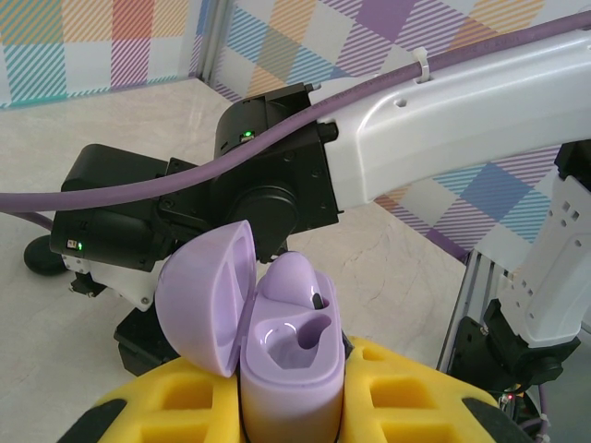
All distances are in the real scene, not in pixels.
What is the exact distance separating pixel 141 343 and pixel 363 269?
38.0 centimetres

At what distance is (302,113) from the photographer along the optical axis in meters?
0.177

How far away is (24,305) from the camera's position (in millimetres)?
351

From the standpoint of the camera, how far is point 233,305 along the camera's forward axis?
0.076m

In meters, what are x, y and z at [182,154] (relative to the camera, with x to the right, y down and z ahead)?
(-0.182, -0.115, 0.610)

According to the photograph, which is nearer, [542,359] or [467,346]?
[542,359]

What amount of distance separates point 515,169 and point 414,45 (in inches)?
11.33

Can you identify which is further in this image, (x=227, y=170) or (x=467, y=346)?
(x=467, y=346)

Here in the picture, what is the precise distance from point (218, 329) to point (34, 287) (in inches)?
15.50

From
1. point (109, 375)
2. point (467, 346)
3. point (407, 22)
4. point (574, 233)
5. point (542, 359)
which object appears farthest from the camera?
point (407, 22)

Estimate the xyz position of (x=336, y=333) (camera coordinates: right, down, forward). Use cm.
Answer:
(0.9, 2.3, 7.4)

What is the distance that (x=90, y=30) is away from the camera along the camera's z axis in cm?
60.1

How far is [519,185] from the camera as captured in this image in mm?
652

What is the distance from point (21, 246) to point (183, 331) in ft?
1.404

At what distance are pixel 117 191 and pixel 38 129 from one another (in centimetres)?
49.2

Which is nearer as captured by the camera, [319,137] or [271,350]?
[271,350]

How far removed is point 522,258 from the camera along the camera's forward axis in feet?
2.305

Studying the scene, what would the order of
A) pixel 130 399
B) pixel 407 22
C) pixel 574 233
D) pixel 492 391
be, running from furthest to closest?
pixel 407 22
pixel 492 391
pixel 574 233
pixel 130 399

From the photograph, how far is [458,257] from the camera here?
0.765 metres

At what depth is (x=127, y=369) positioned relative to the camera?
31.7 cm

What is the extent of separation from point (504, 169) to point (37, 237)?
2.390ft

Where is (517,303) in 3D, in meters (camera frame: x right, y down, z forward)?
(0.238, 0.084, 0.376)

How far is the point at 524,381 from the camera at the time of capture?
41.1cm
